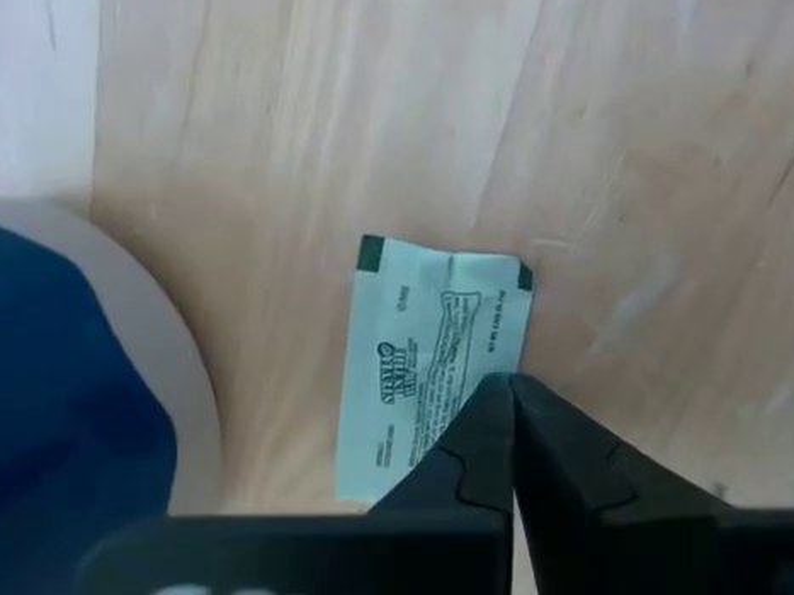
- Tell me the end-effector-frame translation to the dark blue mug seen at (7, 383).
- Left 7.5 cm, then up 1.6 cm, then back 2.7 cm.
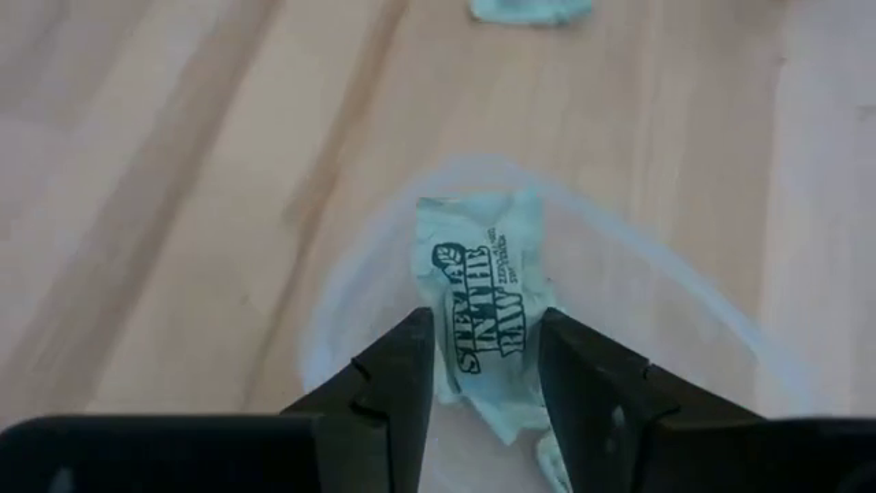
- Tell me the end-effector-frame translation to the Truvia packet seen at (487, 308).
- Right 0.1 cm, then up 0.6 cm, then back 0.1 cm.
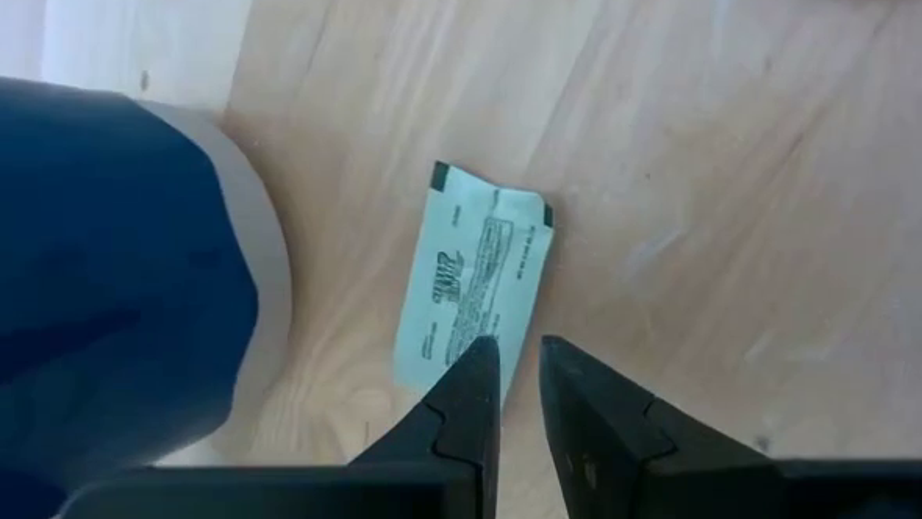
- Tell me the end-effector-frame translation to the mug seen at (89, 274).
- Left 7.7 cm, then up 2.3 cm, then back 1.5 cm.
